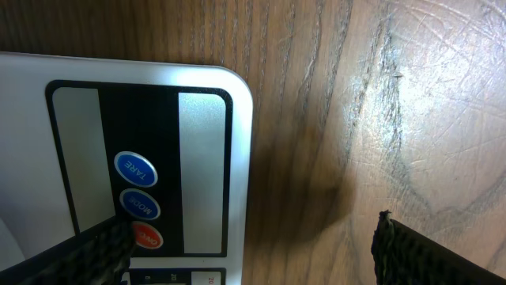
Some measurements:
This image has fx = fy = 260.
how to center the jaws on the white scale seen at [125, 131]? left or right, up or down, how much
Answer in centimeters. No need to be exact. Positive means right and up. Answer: [-4, 4]
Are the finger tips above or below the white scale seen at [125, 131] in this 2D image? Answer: below
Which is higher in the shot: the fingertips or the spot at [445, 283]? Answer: the fingertips
